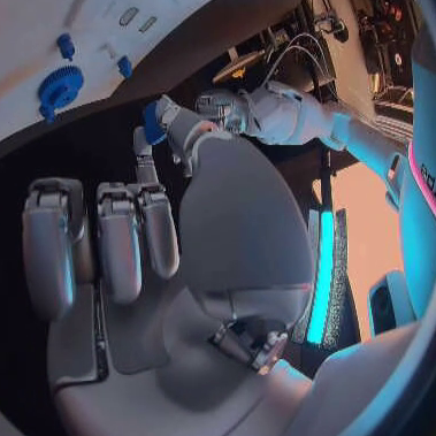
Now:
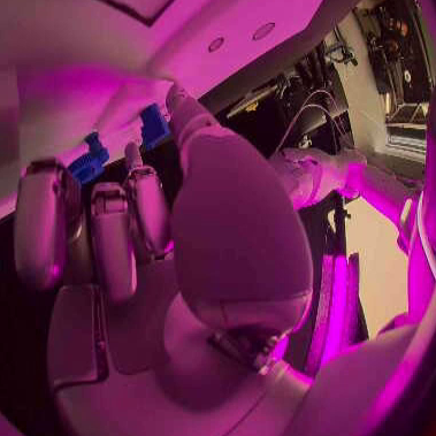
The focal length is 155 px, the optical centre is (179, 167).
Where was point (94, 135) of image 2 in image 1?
[65, 36]
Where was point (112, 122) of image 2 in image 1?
[83, 14]
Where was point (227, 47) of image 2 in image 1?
out of view
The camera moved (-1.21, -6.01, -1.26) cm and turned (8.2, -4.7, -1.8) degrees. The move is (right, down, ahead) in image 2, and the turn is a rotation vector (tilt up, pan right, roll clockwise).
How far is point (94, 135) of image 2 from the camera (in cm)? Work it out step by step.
In image 1: (65, 36)
Lens distortion: too large to triangulate
Depth ≈ 13.3 cm
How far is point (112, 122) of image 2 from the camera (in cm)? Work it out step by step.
In image 1: (83, 14)
Lens distortion: too large to triangulate
Depth ≈ 12.2 cm
